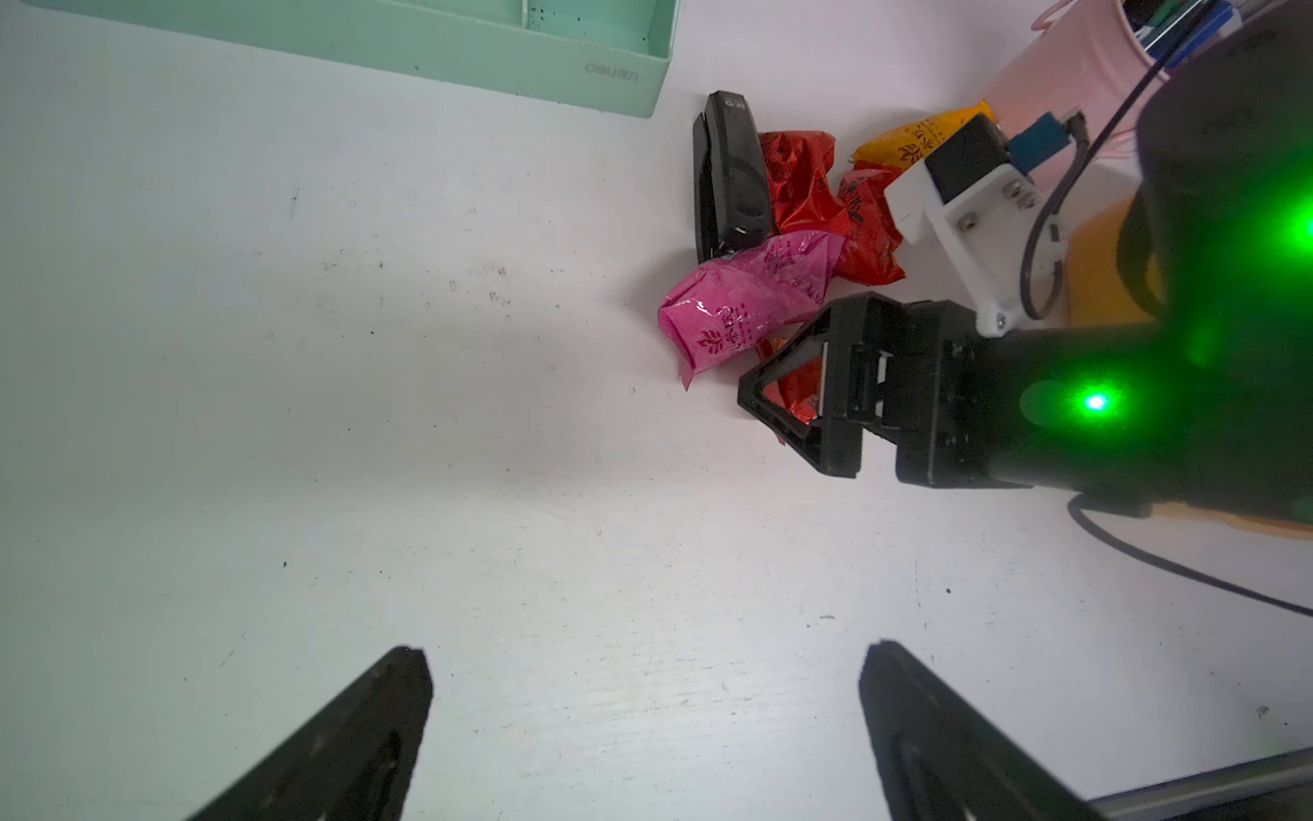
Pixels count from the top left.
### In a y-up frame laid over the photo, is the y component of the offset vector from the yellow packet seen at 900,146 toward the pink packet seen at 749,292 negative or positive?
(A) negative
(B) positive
A

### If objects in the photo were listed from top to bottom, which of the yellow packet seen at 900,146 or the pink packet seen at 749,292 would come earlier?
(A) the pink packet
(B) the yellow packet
B

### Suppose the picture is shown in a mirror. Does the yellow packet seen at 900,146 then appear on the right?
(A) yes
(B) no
B

